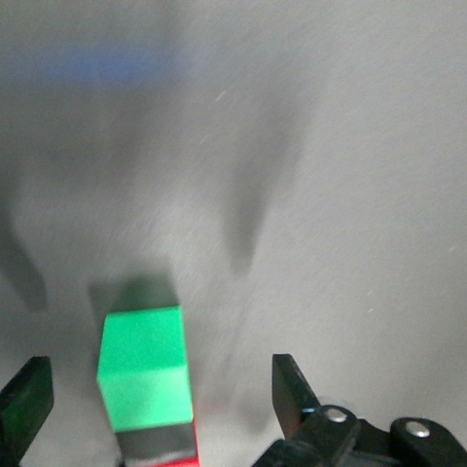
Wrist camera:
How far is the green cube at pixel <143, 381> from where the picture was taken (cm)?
Around 15.0 cm.
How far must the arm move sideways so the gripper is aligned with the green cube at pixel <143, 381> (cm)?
0.7 cm left or so.
